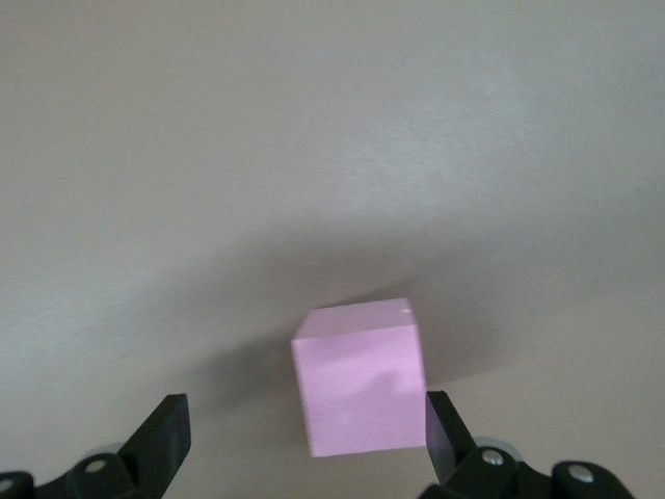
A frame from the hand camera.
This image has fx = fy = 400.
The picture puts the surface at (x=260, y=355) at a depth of 25.7 cm.
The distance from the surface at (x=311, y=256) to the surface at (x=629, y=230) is 18.7 cm.
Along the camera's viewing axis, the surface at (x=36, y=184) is 25.6 cm out.
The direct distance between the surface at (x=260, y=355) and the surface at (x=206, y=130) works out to 14.4 cm.
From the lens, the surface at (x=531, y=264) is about 23.8 cm away.
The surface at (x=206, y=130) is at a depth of 24.4 cm.
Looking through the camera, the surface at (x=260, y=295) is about 25.3 cm away.
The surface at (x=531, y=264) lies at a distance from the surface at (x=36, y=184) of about 31.3 cm.
